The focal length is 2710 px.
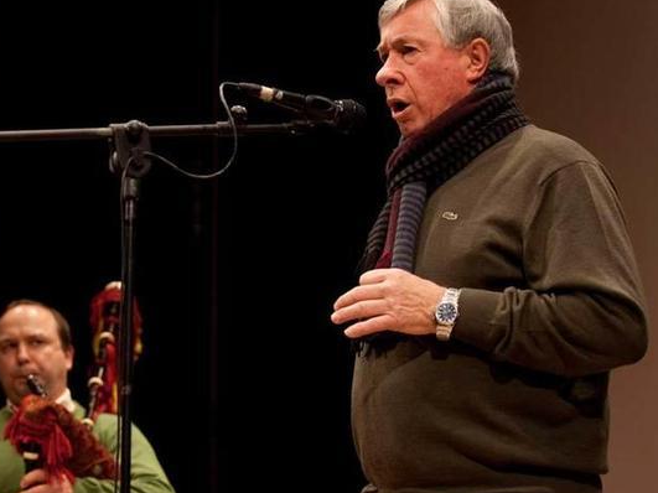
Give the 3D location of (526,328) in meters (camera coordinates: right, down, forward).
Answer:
(0.28, 0.12, 3.92)

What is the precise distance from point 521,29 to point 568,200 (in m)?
4.35

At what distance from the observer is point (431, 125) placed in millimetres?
4397

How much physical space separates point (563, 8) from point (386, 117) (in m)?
1.42

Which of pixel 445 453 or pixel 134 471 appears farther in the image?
pixel 134 471

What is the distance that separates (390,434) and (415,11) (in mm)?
828

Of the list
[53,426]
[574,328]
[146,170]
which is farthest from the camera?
[53,426]

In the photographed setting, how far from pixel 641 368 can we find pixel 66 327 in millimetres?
1810

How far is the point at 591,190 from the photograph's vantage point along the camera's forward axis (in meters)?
4.11

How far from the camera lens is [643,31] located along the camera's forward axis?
24.7 feet

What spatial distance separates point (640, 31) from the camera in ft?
24.8

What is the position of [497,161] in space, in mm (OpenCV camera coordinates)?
(267, -134, 4295)

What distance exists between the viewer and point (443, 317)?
13.0 feet

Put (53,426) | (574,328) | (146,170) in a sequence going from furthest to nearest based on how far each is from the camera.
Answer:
(53,426) → (146,170) → (574,328)

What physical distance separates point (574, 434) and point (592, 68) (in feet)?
12.8

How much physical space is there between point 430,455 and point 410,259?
0.37 meters

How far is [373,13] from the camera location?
9.50 meters

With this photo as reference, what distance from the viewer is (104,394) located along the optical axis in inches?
315

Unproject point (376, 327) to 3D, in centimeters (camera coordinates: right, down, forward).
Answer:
(7, 12, 401)

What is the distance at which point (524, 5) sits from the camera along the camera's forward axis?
839 centimetres

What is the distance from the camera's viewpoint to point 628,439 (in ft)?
24.4

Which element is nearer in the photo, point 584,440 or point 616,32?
point 584,440

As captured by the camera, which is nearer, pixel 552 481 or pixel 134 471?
pixel 552 481
